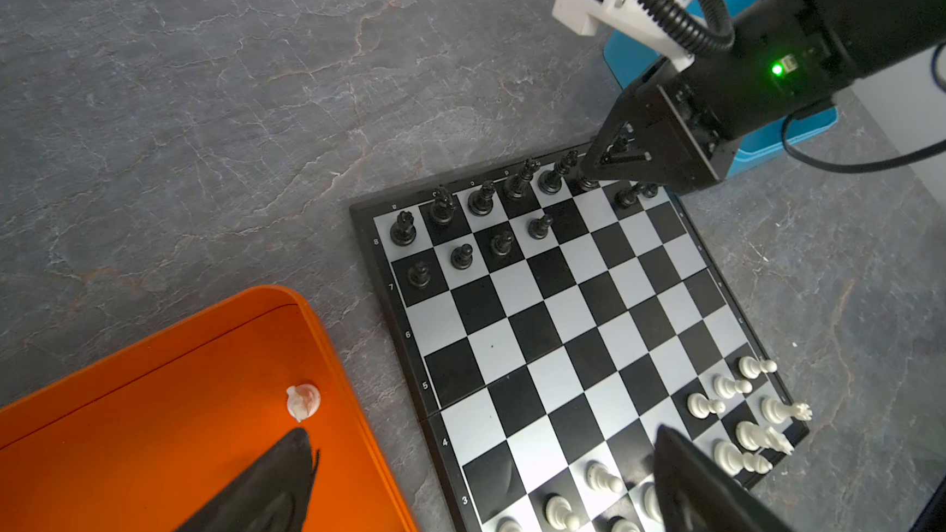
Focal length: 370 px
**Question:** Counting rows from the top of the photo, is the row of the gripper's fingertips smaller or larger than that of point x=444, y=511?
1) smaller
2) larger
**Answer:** 1

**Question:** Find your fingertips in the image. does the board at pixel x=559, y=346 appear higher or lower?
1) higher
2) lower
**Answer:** 1

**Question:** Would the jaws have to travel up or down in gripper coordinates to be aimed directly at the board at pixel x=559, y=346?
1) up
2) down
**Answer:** 2

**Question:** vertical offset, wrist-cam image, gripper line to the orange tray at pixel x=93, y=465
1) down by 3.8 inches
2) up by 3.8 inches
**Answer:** 1

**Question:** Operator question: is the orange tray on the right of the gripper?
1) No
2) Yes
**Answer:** 1

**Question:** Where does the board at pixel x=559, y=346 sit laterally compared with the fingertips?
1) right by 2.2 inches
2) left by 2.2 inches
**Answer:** 1

